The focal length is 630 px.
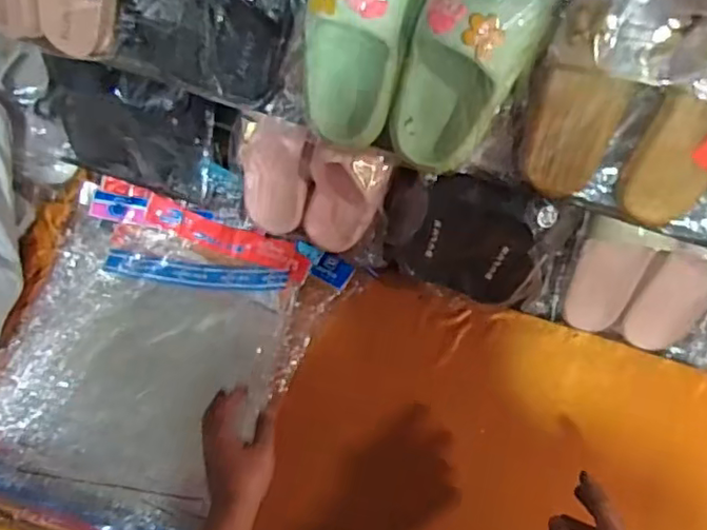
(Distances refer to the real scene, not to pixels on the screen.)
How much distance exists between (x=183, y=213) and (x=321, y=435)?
386mm

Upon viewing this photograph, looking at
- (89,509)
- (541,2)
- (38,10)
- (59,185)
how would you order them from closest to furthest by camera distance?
(541,2), (38,10), (89,509), (59,185)

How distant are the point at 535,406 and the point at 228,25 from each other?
0.631 m

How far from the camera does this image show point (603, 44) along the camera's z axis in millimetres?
519

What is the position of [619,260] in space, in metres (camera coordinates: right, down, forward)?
(0.325, -0.001, 0.780)

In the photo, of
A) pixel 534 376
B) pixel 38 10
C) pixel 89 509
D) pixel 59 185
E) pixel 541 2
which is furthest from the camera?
pixel 59 185

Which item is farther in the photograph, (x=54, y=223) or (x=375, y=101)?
(x=54, y=223)

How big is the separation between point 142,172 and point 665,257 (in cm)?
68.7

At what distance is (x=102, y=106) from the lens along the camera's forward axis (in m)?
0.833

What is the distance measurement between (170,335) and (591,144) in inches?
24.05

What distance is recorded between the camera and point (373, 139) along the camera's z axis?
642 millimetres

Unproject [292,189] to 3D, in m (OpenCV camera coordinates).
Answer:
(-0.079, -0.093, 0.830)

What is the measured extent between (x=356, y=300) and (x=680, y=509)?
53.4 centimetres

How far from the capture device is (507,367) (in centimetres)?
91.5

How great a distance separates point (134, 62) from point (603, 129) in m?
0.501

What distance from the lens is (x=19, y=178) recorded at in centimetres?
104.3

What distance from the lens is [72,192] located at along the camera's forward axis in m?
1.029

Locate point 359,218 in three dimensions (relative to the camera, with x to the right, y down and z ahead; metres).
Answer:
(0.008, -0.056, 0.836)

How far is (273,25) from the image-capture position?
0.642 meters

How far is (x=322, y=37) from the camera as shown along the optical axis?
0.590 m

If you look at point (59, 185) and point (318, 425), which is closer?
point (318, 425)

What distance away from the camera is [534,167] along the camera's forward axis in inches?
24.70

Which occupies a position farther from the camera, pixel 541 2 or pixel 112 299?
pixel 112 299
